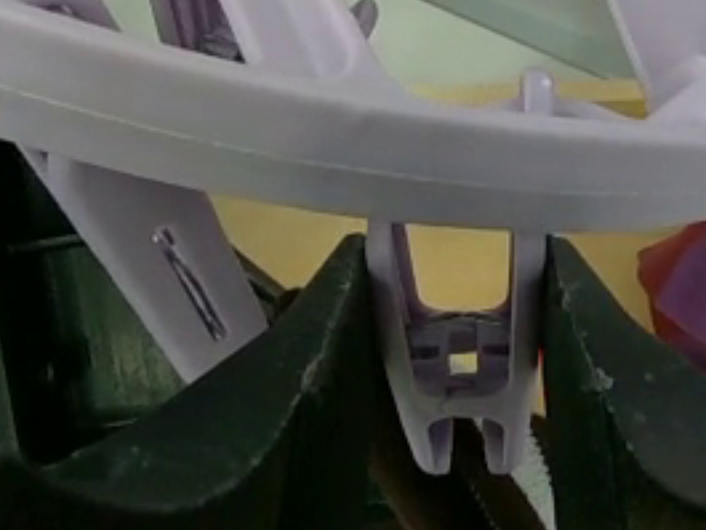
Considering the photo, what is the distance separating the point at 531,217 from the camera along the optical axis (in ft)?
0.359

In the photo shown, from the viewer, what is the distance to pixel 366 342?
0.125 metres

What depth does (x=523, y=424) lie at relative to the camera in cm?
13.9

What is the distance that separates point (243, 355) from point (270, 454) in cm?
2.6

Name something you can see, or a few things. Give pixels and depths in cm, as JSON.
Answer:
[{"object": "peg", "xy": [462, 334], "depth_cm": 13.3}]

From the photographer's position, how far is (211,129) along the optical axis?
104mm

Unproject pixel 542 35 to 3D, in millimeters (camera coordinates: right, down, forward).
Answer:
(126, -152, 675)

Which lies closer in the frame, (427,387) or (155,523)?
(155,523)

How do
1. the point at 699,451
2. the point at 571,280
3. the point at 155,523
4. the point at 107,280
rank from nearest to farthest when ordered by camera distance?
1. the point at 155,523
2. the point at 699,451
3. the point at 571,280
4. the point at 107,280

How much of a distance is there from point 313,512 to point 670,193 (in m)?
0.054

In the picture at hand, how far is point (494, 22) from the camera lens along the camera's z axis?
0.686 m

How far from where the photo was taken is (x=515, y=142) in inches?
4.10

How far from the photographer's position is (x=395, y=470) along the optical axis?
6.00 inches

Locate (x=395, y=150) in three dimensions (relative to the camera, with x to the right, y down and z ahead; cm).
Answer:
(0.4, -1.1, 10.3)

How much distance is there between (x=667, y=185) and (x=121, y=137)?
58mm

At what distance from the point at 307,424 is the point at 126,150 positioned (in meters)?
0.035

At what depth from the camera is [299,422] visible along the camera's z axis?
0.089 m

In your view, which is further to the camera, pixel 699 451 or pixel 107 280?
pixel 107 280
